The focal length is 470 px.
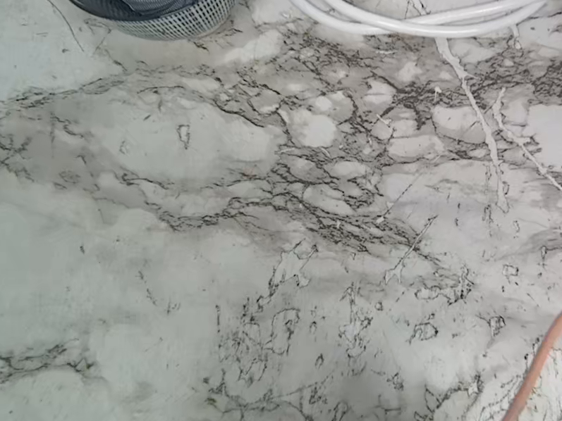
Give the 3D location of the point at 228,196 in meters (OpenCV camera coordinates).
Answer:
(-0.026, -0.008, 0.294)

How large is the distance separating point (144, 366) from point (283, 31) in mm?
203

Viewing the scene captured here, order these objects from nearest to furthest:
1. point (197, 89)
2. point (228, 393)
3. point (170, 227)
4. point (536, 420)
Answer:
point (536, 420) < point (228, 393) < point (170, 227) < point (197, 89)

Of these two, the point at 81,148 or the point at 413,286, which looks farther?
the point at 81,148

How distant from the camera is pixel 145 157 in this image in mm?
316

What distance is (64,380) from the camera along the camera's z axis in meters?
0.290

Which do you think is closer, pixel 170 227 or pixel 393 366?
pixel 393 366

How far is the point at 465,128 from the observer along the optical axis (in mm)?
264

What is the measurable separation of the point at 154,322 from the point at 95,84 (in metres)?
0.152

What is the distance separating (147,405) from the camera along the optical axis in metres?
0.273

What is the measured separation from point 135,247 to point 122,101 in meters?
0.091

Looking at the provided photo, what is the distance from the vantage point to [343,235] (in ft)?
0.876

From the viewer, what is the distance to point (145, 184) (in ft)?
1.019

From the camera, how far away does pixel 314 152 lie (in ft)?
0.939

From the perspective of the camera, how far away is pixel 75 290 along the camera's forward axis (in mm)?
303

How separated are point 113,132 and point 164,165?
41 millimetres

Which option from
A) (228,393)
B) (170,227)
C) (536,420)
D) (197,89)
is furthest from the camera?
(197,89)

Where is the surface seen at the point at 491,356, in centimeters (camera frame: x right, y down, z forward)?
(10.8, 7.1, 22.7)

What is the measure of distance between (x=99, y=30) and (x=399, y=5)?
20.0cm

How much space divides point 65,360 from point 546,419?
0.253 metres

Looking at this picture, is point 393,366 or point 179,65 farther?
point 179,65

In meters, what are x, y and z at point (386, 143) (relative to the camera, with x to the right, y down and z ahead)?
(0.064, -0.037, 0.275)

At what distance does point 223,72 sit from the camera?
1.047ft
